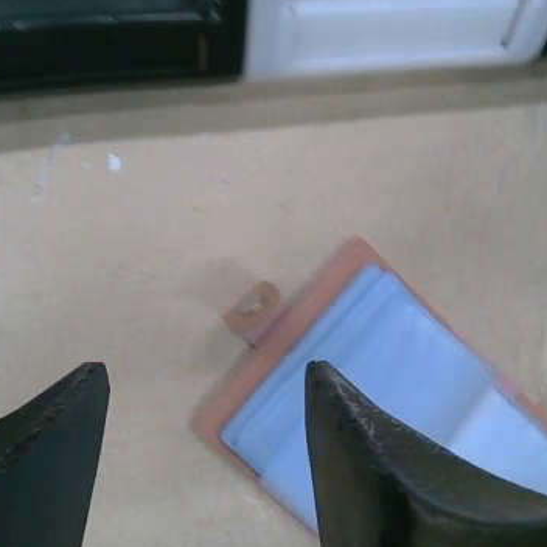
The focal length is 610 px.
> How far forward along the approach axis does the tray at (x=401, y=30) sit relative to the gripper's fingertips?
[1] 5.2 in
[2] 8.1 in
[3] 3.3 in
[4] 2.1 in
[1] 5.2 in
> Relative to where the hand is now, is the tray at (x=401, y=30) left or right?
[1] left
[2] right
[2] right
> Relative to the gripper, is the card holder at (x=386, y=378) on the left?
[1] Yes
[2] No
[2] No
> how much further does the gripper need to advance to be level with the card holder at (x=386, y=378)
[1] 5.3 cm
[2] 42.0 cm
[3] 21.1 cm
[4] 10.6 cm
[1] 5.3 cm
